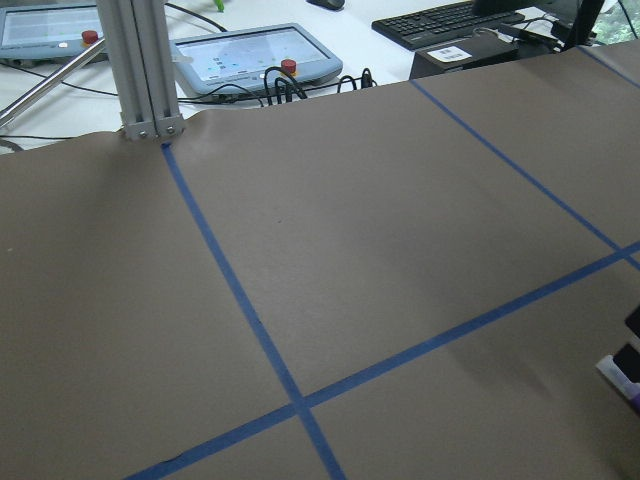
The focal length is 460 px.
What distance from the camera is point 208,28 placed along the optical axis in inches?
40.55

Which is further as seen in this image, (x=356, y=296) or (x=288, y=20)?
(x=288, y=20)

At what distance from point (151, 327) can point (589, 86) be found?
2.600 ft

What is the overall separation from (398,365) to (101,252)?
29.0 centimetres

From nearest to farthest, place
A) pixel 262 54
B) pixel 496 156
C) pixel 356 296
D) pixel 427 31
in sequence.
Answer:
pixel 356 296
pixel 496 156
pixel 262 54
pixel 427 31

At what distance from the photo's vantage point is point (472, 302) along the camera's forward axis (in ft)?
1.440

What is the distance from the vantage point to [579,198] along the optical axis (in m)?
0.568

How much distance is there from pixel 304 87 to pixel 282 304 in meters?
0.571

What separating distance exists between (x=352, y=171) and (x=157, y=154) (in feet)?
0.754

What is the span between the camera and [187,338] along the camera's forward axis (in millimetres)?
382

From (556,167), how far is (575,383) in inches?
12.68

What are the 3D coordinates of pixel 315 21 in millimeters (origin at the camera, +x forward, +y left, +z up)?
(1104, 11, 525)

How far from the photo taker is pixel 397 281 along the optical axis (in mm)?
447

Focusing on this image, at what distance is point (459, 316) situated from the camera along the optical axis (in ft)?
1.395

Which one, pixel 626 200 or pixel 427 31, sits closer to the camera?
pixel 626 200

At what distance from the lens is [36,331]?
37.3 centimetres

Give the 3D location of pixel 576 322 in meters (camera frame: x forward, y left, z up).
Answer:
(0.435, -0.240, -0.076)

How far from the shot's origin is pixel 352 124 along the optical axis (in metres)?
0.628

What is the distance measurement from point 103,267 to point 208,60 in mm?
580

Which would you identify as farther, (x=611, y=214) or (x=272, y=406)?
(x=611, y=214)

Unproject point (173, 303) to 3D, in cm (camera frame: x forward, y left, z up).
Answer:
(40.5, 12.8, -5.4)

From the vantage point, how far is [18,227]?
445 mm

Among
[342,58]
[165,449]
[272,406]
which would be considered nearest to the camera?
[165,449]
